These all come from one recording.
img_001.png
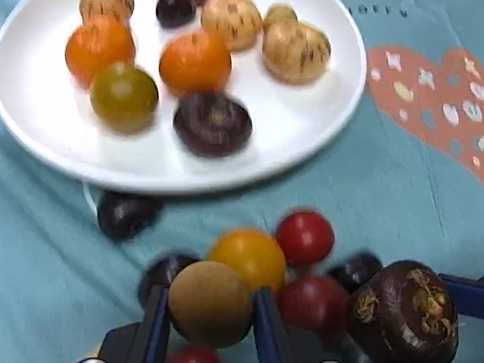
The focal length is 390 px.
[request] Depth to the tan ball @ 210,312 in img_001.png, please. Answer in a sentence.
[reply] It's roughly 11 cm from the lens.
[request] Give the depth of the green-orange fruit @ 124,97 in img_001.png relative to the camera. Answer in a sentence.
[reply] It's roughly 21 cm from the lens.
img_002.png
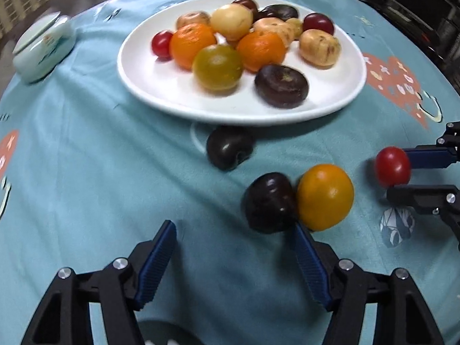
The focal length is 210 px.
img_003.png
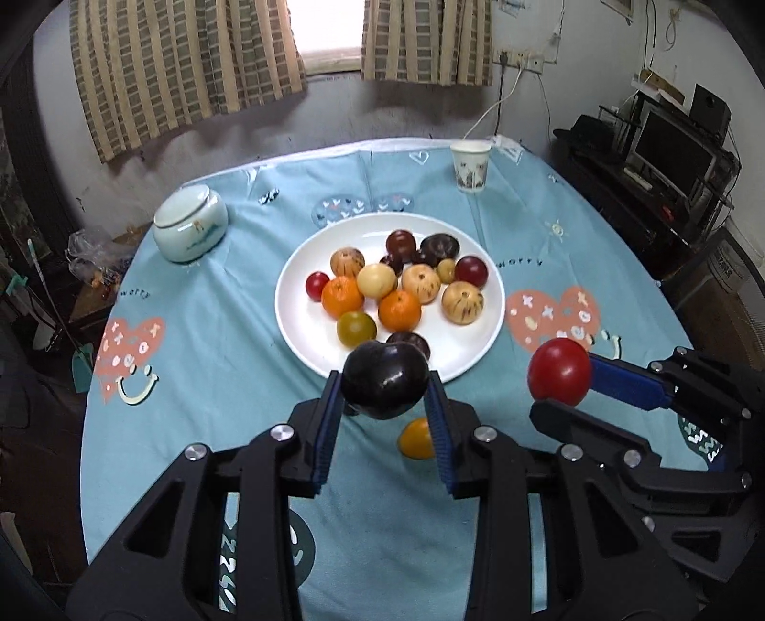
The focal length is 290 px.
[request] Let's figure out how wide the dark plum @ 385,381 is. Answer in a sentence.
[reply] That'd be about 3 cm.
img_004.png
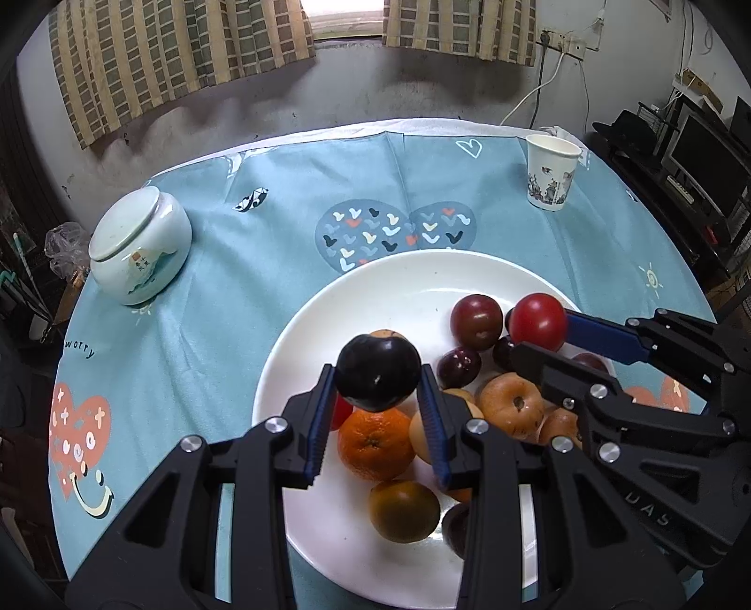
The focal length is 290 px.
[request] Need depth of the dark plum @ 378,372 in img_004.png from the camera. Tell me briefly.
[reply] Close to 10 cm.
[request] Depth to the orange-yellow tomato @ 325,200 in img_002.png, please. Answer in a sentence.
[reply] The orange-yellow tomato @ 325,200 in img_002.png sits about 11 cm away.
